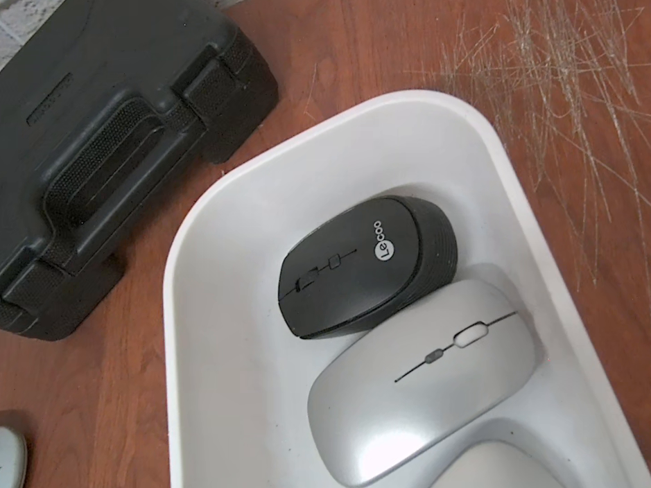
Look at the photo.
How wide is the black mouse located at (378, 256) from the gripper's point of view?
Approximately 57 mm
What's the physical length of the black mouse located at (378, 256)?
Approximately 97 mm
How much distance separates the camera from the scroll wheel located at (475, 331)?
Approximately 207 mm
